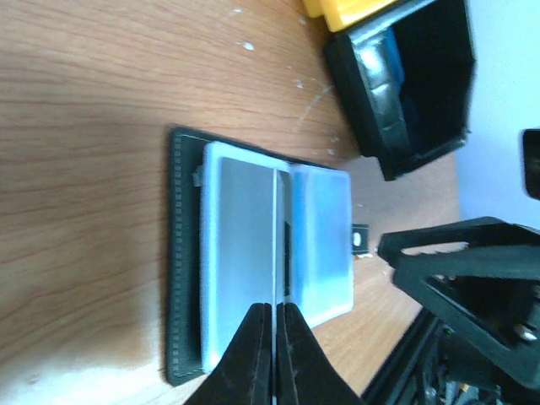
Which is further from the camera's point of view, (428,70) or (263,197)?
(428,70)

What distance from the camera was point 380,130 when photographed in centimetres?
23.8

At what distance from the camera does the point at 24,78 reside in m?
0.099

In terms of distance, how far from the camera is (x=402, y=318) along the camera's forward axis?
1.158ft

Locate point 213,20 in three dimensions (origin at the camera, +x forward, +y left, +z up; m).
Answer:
(0.160, 0.026, 0.089)

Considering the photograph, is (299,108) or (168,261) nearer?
(168,261)

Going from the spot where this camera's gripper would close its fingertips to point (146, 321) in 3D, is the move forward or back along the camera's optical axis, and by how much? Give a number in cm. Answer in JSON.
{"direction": "forward", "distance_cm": 3.0}

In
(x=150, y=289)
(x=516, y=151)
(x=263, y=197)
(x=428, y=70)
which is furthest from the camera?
(x=516, y=151)

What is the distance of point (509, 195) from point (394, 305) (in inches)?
18.56

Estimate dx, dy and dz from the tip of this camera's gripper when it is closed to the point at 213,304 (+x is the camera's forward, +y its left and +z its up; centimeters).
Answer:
(4.3, 2.4, -0.7)

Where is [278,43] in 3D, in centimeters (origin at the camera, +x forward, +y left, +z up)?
(20.1, -0.7, 9.8)

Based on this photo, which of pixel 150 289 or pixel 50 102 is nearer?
pixel 50 102

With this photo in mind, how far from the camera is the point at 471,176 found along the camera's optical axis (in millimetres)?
670

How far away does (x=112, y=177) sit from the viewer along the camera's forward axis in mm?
118

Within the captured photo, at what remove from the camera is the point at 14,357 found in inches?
3.68

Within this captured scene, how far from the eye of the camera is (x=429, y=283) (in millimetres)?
172

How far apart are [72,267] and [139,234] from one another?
0.025 metres

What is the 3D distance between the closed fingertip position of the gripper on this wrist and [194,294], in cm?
5.2

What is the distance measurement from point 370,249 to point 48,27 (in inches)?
10.66

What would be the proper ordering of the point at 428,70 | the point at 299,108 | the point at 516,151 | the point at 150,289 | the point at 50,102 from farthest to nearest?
the point at 516,151 > the point at 428,70 > the point at 299,108 > the point at 150,289 > the point at 50,102

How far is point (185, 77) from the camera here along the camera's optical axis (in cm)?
14.5

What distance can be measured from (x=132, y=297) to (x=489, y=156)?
730 mm

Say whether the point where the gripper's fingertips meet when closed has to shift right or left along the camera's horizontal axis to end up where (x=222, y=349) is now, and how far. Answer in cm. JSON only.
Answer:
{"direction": "left", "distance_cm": 2.1}

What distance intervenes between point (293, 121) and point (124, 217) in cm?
12.6

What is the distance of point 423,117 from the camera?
0.290 meters

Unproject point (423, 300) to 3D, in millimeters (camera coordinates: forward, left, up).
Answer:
(170, -81, -50)

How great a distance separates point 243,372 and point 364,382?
10.29 inches
